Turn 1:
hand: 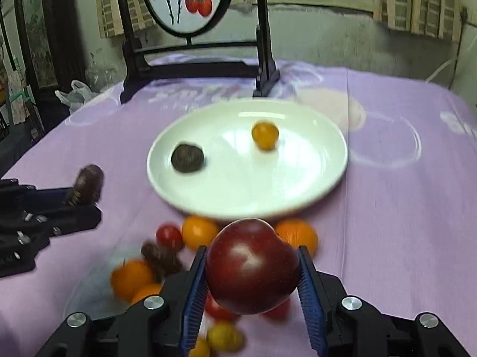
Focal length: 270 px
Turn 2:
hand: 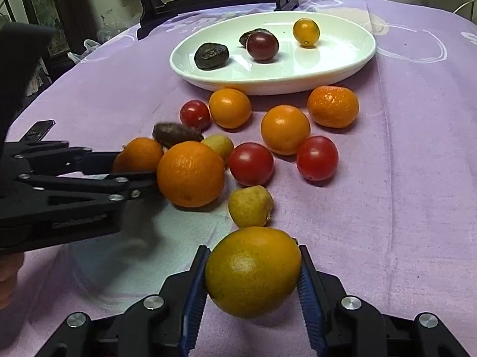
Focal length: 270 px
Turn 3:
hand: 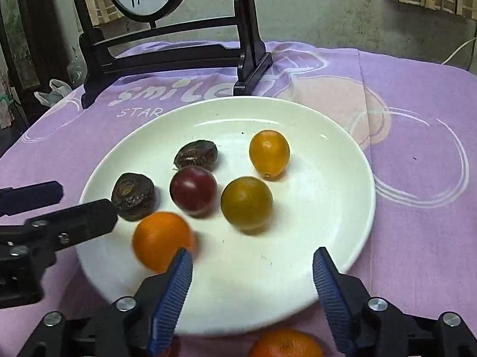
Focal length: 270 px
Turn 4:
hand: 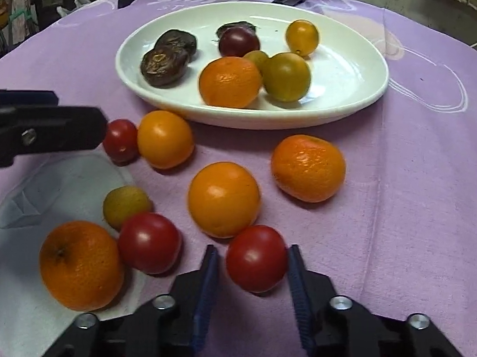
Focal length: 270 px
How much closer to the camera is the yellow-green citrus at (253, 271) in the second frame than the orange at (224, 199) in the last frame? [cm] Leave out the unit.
2.8

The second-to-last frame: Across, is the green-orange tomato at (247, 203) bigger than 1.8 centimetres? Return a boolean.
true

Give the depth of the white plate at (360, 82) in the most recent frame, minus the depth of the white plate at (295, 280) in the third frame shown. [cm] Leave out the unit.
4.8

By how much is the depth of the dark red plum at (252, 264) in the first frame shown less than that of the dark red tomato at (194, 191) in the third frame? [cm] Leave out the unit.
10.3

